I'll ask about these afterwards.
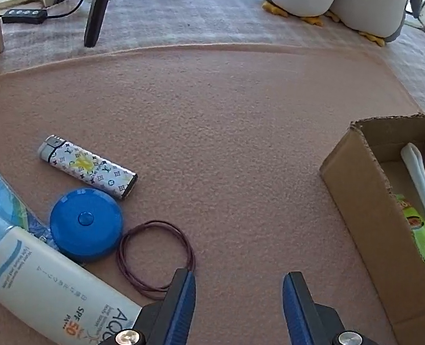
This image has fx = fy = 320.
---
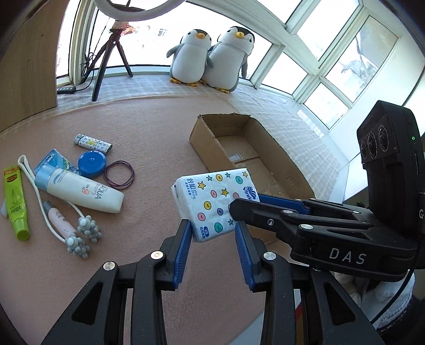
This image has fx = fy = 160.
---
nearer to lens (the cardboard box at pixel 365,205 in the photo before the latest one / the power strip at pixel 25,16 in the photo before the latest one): the cardboard box
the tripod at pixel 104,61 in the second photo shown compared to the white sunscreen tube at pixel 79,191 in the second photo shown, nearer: the white sunscreen tube
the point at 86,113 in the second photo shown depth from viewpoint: 0.259 m
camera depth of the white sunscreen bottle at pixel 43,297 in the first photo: 0.142 m
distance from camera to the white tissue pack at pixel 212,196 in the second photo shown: 0.130 m
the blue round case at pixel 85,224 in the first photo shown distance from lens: 0.187 m
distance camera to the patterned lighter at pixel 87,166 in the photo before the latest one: 0.216 m
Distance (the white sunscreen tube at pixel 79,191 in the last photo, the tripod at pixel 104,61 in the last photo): 0.337 m
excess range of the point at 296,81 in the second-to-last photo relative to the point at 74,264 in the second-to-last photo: 0.179 m
